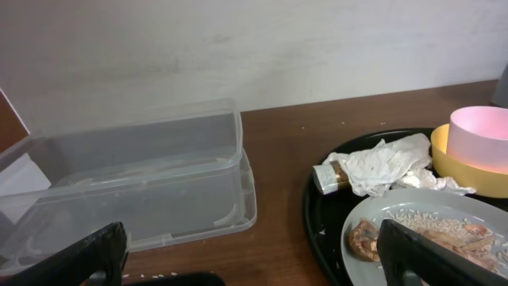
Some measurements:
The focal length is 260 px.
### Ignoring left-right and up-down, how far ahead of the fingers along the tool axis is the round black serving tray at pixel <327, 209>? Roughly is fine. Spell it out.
eighteen centimetres

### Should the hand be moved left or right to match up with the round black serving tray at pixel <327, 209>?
right

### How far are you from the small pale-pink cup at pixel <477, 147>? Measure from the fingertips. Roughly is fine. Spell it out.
thirty-one centimetres

